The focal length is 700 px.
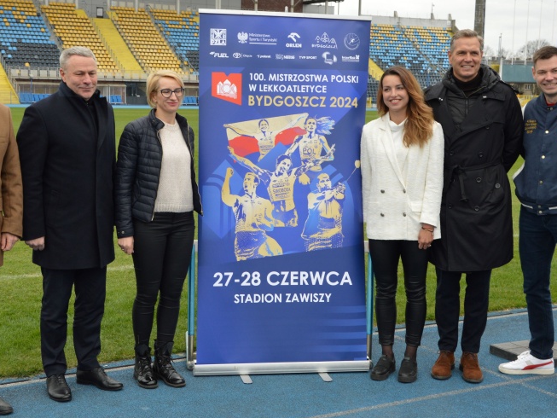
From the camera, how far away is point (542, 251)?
13.4 ft

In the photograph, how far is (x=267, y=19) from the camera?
4013mm

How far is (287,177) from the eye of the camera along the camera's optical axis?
4.15 metres

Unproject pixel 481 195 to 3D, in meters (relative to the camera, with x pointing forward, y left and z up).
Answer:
(3.94, -1.12, 0.07)

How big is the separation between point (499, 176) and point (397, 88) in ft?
2.45

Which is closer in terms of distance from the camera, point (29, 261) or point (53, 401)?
point (53, 401)

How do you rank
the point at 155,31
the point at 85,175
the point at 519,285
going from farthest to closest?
the point at 155,31, the point at 519,285, the point at 85,175

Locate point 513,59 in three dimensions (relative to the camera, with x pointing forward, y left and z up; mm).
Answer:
(61170, -20315, 12940)

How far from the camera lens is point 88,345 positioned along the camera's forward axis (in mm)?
3861

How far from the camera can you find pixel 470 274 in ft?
13.5

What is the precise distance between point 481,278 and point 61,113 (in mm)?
2500

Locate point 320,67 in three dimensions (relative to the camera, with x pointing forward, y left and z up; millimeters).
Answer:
(4125, -245, 830)

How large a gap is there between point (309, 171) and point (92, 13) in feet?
129

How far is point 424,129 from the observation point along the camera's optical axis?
3.88 metres

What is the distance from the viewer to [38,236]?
3.56 m

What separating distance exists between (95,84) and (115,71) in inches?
1320

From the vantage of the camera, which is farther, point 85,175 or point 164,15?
point 164,15

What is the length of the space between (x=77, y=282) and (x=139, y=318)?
0.40 metres

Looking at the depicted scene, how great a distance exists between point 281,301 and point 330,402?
0.71 metres

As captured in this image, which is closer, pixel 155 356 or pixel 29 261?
pixel 155 356

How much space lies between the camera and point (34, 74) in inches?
1310

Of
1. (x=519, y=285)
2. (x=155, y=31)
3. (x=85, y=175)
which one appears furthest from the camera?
(x=155, y=31)

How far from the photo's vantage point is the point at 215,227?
4116mm
